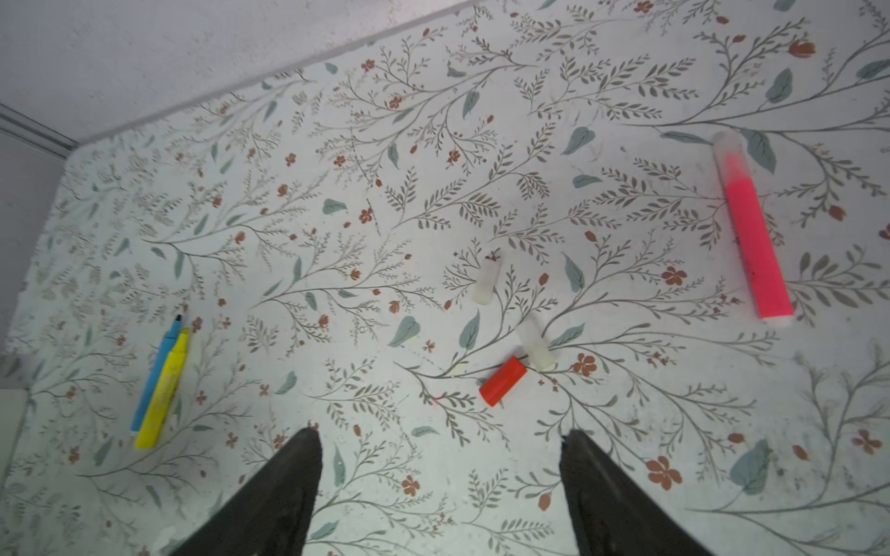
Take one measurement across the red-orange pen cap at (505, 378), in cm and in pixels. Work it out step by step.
Real size: about 3.8 cm
Endpoints: (484, 400), (521, 362)
Size in the image = sqrt((521 - 484)^2 + (400 - 362)^2) = 53 px
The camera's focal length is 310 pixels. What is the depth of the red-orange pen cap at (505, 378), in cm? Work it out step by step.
Distance from the camera = focal length * real size / size in the image = 310 * 3.8 / 53 = 22.2 cm
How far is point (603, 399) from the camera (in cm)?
22.5
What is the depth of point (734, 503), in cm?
19.1
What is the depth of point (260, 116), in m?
0.425
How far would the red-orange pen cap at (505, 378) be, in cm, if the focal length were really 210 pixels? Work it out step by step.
Distance from the camera = focal length * real size / size in the image = 210 * 3.8 / 53 = 15.1 cm
